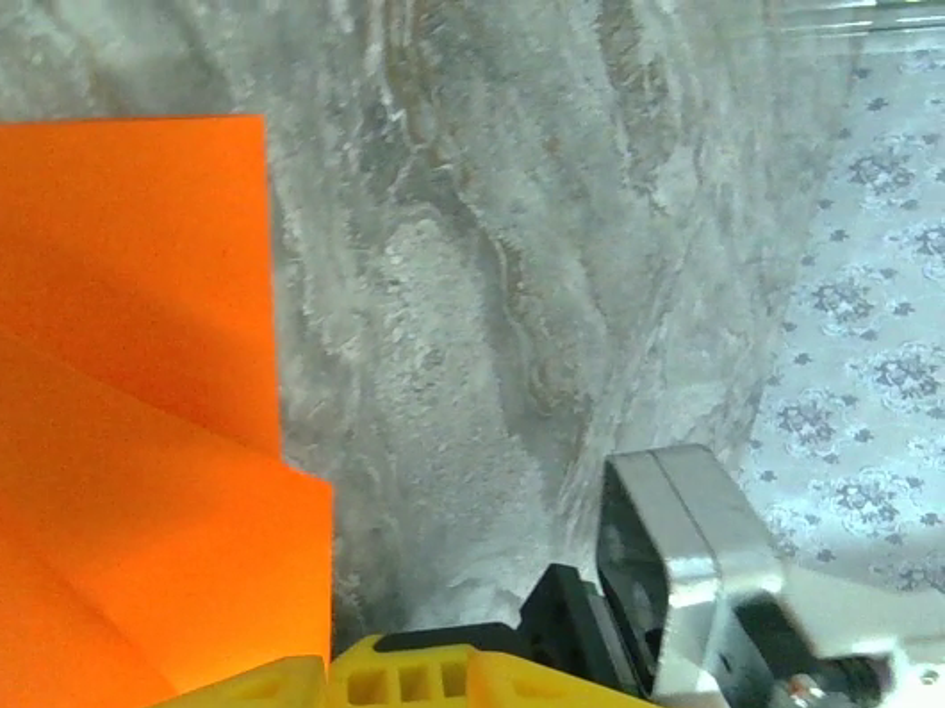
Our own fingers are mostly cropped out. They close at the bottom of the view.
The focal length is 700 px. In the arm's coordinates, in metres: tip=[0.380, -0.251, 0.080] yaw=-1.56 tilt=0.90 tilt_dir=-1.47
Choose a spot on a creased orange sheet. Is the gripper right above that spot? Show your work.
Creased orange sheet: pixel (63, 530)
Where the gripper would land: (147, 552)
Gap right in the picture ≈ -0.013 m
Gap up in the picture ≈ 0.010 m
Picture right, in the arm's axes = (cos(yaw), sin(yaw)) = (cos(-1.56), sin(-1.56)) = (0.011, -1.000)
Picture up, in the arm's axes = (-sin(yaw), cos(yaw)) = (1.000, 0.011)
Move = gap right × picture right + gap up × picture up = -0.013 × (0.011, -1.000) + 0.010 × (1.000, 0.011) = (0.010, 0.013) m
Target = tip + move = (0.380, -0.251) + (0.010, 0.013) = (0.390, -0.238) m
Length of the move = √(0.010² + 0.013²) = 0.016 m
Lined up (within 0.02 m)? 0.016 < 0.02, so yes
